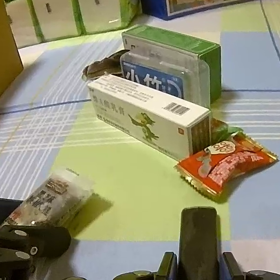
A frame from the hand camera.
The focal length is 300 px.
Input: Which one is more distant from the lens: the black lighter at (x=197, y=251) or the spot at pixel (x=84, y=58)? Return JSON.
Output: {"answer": "spot at pixel (x=84, y=58)"}
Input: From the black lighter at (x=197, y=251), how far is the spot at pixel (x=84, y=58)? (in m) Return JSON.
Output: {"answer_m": 0.363}
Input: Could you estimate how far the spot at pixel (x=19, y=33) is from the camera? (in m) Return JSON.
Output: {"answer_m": 0.533}
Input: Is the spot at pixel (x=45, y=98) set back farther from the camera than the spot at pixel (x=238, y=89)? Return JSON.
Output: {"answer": true}
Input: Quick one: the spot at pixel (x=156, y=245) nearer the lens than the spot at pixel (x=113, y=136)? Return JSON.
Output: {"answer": true}
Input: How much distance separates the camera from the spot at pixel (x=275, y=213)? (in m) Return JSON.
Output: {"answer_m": 0.181}
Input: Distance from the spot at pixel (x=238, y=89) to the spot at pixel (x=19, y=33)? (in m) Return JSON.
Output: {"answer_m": 0.436}
